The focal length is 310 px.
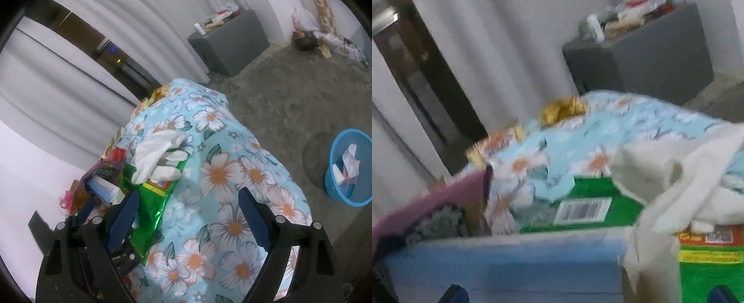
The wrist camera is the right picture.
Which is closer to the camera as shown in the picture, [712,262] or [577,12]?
[712,262]

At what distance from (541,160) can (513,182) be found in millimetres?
42

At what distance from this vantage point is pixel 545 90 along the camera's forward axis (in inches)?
47.66

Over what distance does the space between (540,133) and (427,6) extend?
821 mm

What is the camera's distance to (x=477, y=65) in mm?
1052

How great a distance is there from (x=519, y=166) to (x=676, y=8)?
1.113 metres

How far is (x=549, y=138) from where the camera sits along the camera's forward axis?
39.2 centimetres

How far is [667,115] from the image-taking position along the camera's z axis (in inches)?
13.25

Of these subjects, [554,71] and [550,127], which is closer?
[550,127]

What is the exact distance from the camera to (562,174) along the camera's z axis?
31.8 cm

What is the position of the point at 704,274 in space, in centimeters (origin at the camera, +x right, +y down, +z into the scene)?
(8.3, 6.8, 15.3)

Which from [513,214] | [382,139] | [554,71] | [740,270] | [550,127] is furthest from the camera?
[554,71]

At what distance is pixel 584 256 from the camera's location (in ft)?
0.351

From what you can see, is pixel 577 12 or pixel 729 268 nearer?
pixel 729 268

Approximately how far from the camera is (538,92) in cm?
122.3

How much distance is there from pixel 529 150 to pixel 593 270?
11.23 inches

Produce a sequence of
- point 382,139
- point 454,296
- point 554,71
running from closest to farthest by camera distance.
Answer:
point 454,296
point 382,139
point 554,71

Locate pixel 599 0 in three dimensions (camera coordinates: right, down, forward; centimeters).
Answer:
(17.3, -70.2, 130.9)

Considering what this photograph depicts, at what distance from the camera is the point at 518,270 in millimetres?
117

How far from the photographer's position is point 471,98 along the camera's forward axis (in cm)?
110.8

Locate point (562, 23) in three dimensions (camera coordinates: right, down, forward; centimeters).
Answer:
(1.0, -54.9, 125.2)

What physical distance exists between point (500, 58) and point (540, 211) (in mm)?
901

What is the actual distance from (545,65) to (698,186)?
3.475ft
